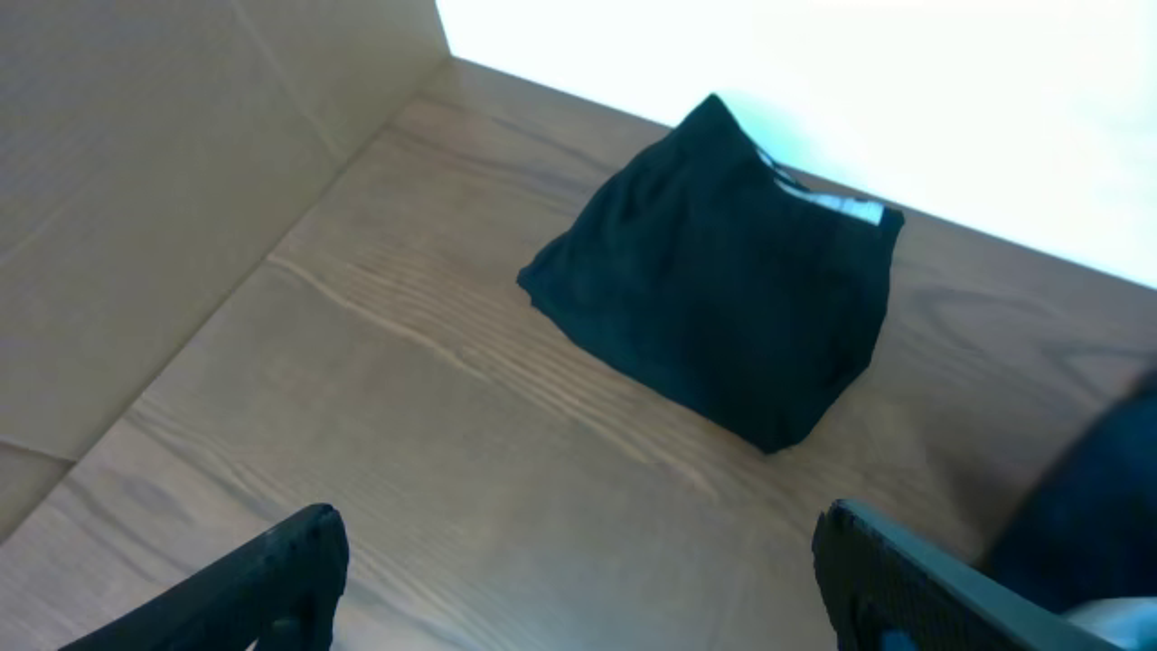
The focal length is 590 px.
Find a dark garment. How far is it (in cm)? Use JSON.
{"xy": [709, 279], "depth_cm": 52.6}
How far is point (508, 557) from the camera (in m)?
0.460
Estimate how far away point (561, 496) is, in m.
0.479
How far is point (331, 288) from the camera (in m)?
0.594
